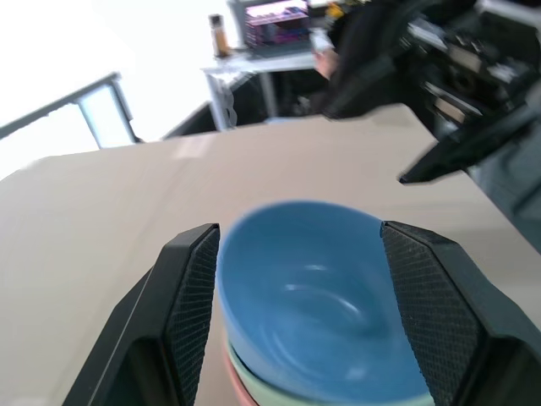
> Locate a green bowl with one point. (Use "None" if it's out of view.)
271,394
